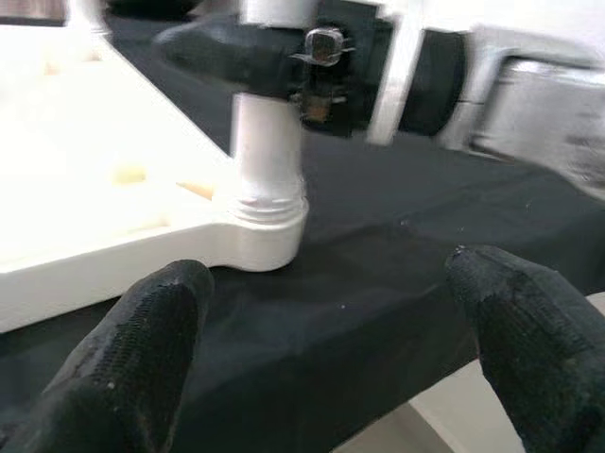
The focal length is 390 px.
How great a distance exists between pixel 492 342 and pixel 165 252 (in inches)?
6.08

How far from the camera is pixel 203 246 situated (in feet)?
0.662

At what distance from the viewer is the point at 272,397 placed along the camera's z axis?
0.591 ft

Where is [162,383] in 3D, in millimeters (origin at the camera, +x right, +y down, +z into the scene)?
(-26, 29, 70)

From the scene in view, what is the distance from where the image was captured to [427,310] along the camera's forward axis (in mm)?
235

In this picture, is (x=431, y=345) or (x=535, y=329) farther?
(x=431, y=345)

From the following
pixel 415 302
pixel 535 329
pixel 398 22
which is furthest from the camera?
pixel 415 302

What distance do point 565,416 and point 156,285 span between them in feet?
0.252

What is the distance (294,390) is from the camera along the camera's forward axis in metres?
0.187

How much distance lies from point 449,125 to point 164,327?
14.2 cm

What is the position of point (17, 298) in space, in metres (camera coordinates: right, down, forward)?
(-0.121, 0.031, 0.162)

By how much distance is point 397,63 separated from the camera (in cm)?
15.2

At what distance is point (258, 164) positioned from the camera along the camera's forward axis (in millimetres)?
206

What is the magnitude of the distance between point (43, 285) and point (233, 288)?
90mm

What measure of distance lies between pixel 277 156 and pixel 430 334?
14.3cm

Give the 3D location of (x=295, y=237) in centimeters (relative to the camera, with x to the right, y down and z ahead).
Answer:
(-0.5, 0.7, 22.5)

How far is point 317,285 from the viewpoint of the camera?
0.755ft

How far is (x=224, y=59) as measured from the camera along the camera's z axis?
16.4 cm

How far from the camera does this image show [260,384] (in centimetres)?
17.7

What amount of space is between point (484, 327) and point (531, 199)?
1.154ft

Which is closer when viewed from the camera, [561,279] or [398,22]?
[561,279]

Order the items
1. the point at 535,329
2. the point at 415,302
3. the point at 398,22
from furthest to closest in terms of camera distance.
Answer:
the point at 415,302
the point at 398,22
the point at 535,329

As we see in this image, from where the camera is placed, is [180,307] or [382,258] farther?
[382,258]
